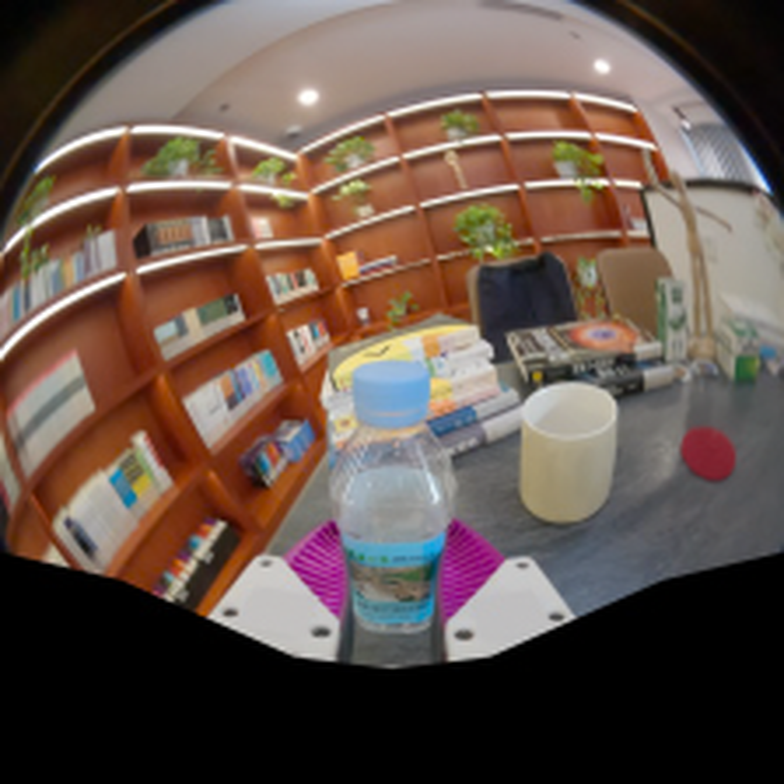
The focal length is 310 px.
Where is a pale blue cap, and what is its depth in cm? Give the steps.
Pixel: (386, 393)
Edges: (355, 393), (428, 393)
Size in the image = 428 - 355 = 73 px
Physical size ≈ 2.2 cm
Depth = focal length × physical size / size in the image = 310 × 2.2 / 73 = 9.3 cm
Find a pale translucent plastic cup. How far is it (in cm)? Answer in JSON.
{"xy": [568, 470], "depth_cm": 18.0}
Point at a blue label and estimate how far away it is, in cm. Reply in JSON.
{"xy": [393, 582], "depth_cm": 10.4}
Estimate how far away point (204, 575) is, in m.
0.934
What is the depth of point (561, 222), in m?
1.842
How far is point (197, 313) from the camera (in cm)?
128.4
